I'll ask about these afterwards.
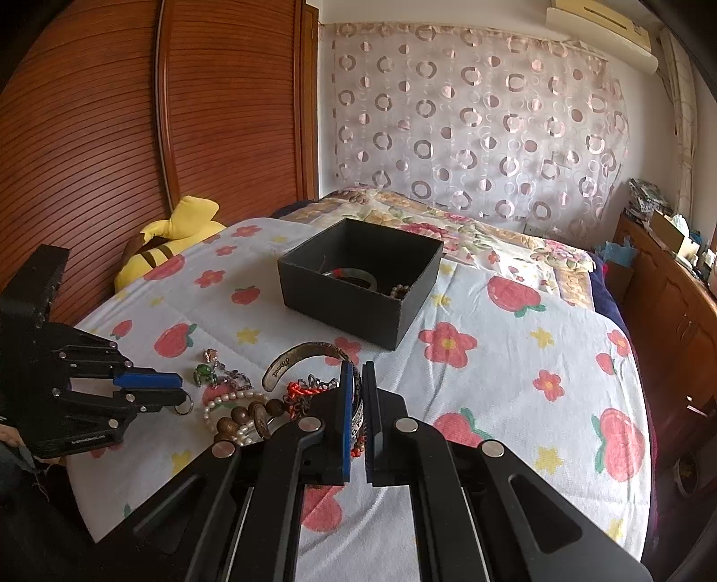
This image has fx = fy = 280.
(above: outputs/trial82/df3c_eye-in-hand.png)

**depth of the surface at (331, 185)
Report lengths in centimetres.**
It's about 226.8 cm away.

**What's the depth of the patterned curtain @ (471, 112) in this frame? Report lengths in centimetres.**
The camera is 145.0 cm from the patterned curtain @ (471, 112).

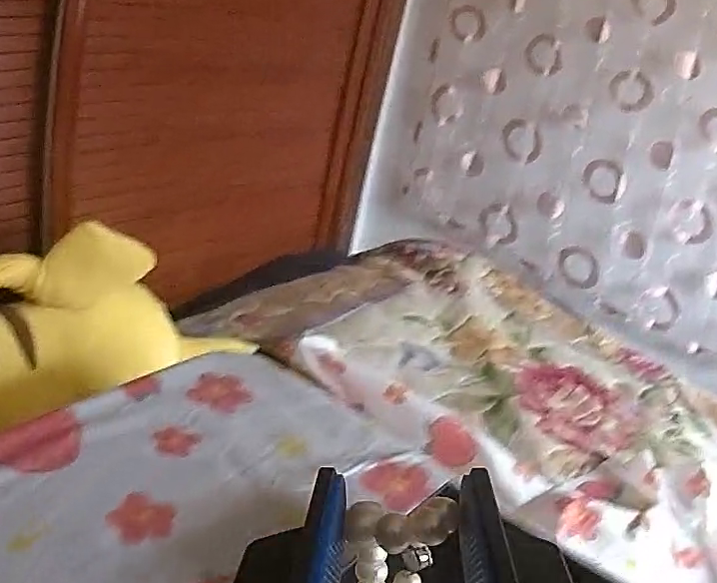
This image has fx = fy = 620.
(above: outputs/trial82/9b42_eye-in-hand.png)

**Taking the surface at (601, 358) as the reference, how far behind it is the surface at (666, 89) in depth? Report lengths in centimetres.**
By about 45.4 cm.

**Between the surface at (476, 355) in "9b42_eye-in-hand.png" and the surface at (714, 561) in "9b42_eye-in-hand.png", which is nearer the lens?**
The surface at (714, 561) in "9b42_eye-in-hand.png".

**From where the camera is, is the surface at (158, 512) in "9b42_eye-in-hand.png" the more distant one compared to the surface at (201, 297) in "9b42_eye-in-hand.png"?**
no

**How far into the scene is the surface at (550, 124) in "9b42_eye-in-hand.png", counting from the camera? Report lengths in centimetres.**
201.3 cm, roughly.

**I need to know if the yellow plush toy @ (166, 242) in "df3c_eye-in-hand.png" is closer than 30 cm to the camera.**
no

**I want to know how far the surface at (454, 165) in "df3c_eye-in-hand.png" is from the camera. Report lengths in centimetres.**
Maybe 174.0 cm.

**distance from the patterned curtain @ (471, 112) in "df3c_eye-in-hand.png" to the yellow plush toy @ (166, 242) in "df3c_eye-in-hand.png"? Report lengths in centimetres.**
It's about 192.6 cm.

